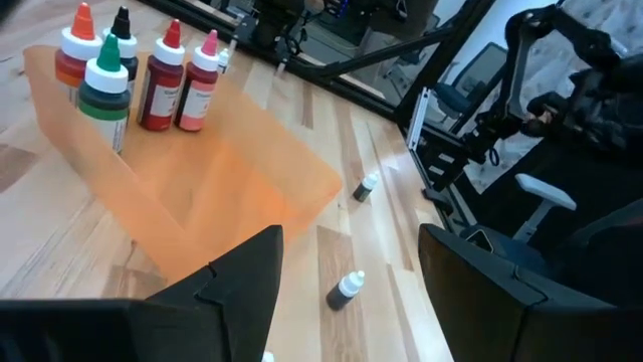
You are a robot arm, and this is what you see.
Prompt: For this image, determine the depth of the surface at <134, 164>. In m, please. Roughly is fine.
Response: roughly 0.32 m

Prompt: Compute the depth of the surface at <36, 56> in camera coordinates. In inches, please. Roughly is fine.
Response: roughly 11 in

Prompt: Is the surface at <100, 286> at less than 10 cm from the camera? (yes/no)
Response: no

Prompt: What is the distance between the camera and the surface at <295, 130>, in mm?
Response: roughly 545 mm

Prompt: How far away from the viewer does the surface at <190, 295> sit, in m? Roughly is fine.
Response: roughly 0.06 m

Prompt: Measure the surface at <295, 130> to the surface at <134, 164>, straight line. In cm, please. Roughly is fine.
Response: roughly 27 cm

